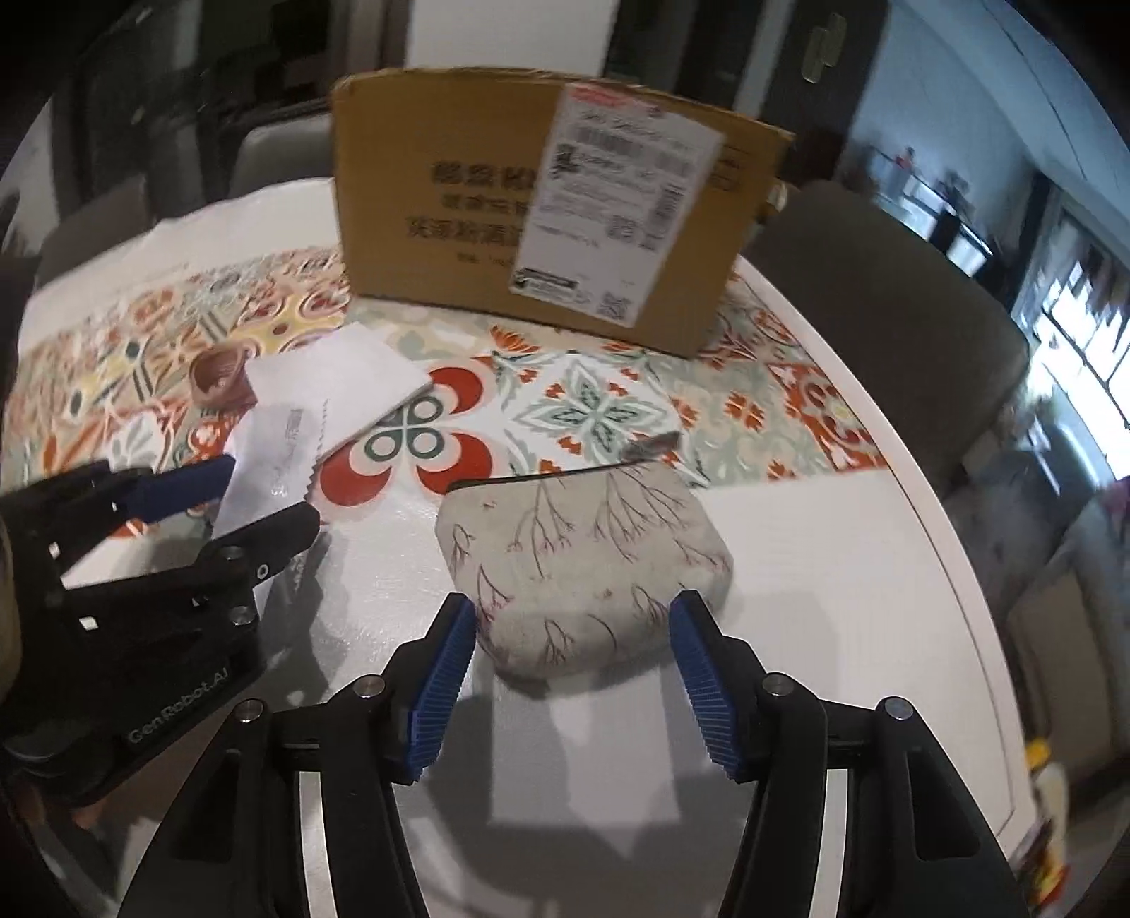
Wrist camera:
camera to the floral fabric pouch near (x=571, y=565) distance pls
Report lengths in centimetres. Approximately 12.6 centimetres
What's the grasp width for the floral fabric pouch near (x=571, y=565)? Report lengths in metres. Approximately 0.088 metres
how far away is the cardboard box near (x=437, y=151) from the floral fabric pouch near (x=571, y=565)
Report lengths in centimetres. Approximately 20.1 centimetres
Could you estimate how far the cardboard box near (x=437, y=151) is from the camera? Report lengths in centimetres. Approximately 15.9 centimetres
